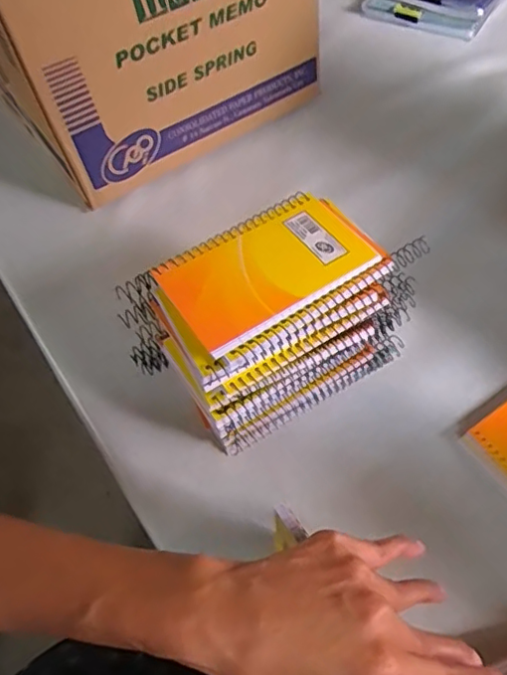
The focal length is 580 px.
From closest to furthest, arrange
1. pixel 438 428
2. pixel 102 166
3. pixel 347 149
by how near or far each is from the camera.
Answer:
pixel 438 428
pixel 102 166
pixel 347 149

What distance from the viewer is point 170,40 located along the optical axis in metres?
0.52

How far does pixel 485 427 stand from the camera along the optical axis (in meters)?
0.43

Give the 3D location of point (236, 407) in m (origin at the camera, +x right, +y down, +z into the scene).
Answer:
(-0.011, 0.047, 0.393)

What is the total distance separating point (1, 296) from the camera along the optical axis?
5.065 feet

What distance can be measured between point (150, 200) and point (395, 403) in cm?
33.4

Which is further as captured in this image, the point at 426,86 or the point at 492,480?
the point at 426,86

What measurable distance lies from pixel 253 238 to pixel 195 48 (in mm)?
255

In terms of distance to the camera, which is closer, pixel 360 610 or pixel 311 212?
pixel 360 610

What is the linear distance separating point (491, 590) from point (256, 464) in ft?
0.58

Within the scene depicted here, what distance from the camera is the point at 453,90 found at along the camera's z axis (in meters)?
0.67

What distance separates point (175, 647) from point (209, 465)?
0.17 m

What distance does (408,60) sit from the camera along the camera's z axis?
2.313ft

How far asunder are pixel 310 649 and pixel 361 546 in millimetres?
67

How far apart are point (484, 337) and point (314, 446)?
17.1 cm

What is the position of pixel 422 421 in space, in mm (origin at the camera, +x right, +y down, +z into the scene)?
(132, 65, 445)

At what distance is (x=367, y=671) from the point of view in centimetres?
25.8

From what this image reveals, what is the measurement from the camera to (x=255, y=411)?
408 millimetres

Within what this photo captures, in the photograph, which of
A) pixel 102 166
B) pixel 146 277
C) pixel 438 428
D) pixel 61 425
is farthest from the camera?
pixel 61 425

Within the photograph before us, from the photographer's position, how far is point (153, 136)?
0.58m

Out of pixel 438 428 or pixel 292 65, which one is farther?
pixel 292 65

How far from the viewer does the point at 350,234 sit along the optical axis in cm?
38.7

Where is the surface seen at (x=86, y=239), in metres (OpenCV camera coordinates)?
(-0.167, -0.100, 0.583)
